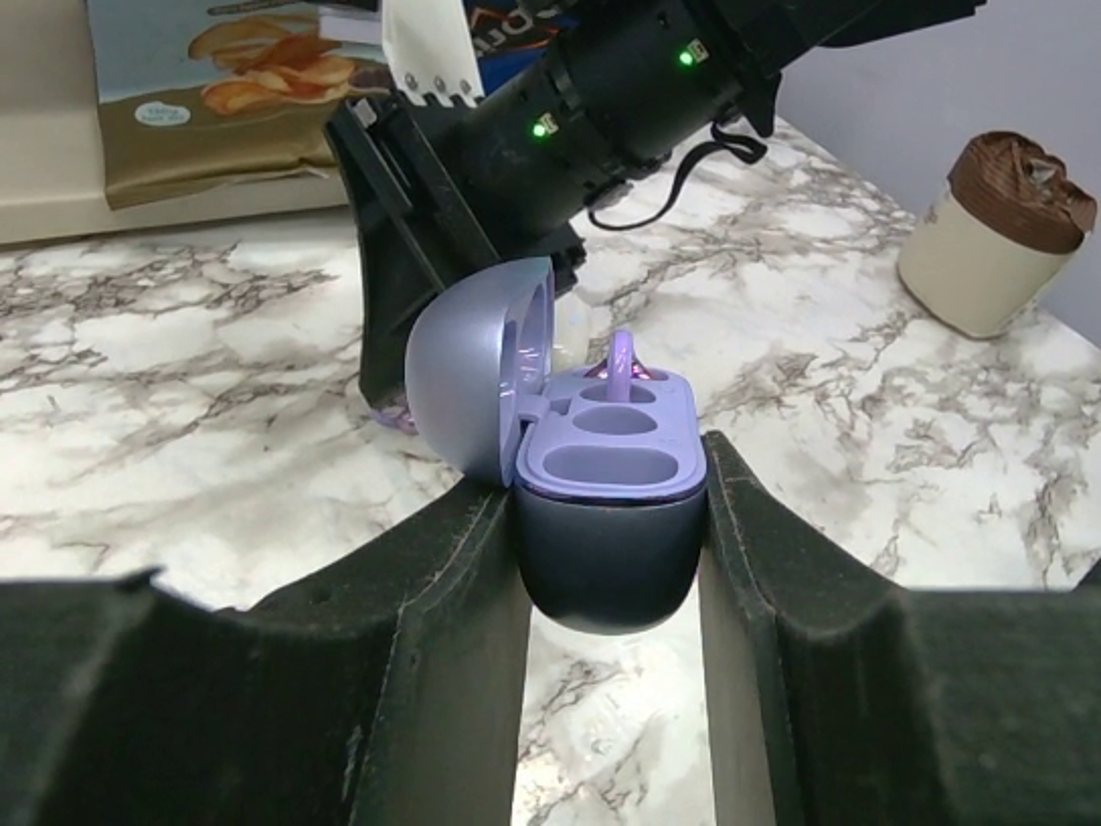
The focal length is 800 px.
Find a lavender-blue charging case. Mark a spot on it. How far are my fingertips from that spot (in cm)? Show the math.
Where the fingertips would meet: pixel (619, 449), depth ≈ 14.9 cm
Lavender-blue charging case: pixel (596, 446), depth ≈ 11.3 cm
Forward = object depth − fingertip depth = 11.3 − 14.9 = -3.6 cm
Right of the fingertips ≈ -0.2 cm
Down from the fingertips ≈ -0.5 cm
Distance = √(forward² + right² + down²) = √((-3.6)² + (-0.2)² + (-0.5)²) = 3.6 cm
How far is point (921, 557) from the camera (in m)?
0.427
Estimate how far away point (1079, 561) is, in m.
0.466
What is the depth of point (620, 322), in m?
0.499
